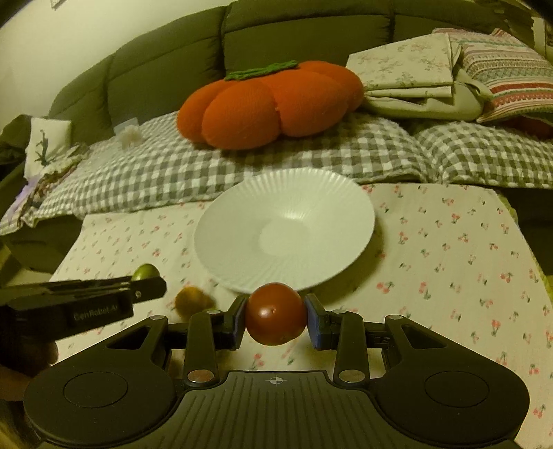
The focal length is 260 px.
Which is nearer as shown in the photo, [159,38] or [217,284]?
[217,284]

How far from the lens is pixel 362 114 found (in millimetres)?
470

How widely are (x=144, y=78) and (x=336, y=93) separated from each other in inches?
33.68

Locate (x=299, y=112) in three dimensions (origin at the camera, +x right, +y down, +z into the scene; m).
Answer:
(0.032, -0.184, 0.342)

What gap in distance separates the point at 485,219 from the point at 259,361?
1.065ft

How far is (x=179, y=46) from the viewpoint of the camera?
0.712 metres

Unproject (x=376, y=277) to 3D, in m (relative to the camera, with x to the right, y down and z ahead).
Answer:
(0.102, 0.040, 0.252)

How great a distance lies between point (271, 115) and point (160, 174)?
0.230m

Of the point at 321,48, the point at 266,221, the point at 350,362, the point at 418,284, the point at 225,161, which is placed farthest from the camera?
the point at 321,48

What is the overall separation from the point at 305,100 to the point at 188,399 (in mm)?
380

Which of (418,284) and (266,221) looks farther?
(266,221)

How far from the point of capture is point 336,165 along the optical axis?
0.365 meters

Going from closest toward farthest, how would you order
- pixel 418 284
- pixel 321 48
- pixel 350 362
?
pixel 350 362 < pixel 418 284 < pixel 321 48

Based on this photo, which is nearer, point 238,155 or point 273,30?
point 238,155

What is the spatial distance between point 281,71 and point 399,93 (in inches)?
9.60

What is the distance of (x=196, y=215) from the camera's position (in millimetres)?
397

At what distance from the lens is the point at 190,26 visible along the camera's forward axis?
27.02 inches

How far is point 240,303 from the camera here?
0.398 feet

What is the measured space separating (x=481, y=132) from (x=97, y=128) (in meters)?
1.346

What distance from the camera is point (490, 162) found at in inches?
12.04

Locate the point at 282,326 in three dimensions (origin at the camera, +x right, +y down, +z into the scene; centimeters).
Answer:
(0.2, 4.1, 11.8)

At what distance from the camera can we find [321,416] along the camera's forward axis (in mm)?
44

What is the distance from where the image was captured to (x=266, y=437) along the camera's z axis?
0.127 ft
